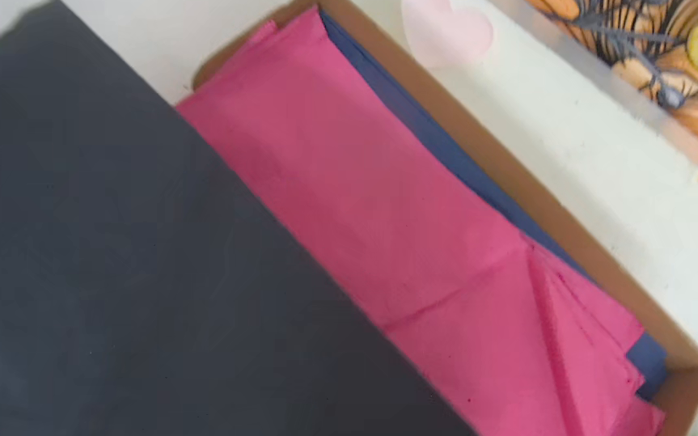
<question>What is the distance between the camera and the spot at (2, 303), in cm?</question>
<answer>I'd say 15.1 centimeters.</answer>
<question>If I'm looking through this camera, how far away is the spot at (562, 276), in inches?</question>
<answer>Its depth is about 8.2 inches.</answer>
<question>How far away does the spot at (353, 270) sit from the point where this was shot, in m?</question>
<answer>Roughly 0.200 meters.</answer>
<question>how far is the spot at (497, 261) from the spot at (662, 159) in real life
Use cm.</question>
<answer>The distance is about 14.6 centimeters.</answer>
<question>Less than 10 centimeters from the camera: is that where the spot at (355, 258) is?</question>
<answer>no</answer>
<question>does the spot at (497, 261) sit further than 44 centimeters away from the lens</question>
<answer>no</answer>
